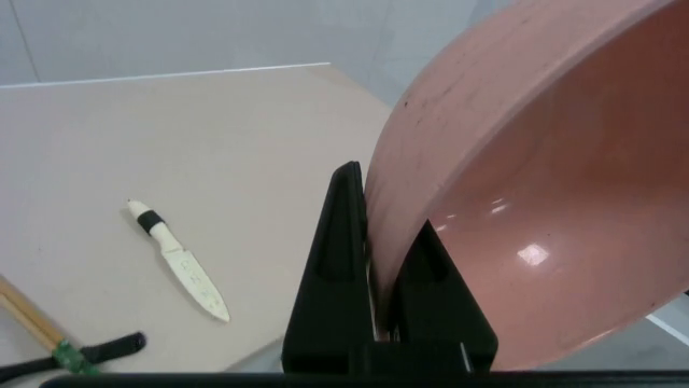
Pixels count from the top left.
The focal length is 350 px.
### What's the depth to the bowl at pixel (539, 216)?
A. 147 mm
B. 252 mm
A

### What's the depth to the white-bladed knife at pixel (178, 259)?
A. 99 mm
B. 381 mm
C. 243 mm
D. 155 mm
B

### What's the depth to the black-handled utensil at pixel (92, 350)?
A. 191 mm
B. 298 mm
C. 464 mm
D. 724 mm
B

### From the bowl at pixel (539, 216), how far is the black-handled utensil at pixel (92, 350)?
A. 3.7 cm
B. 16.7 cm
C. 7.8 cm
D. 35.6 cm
D

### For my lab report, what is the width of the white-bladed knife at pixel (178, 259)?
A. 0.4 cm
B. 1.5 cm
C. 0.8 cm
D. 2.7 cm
D

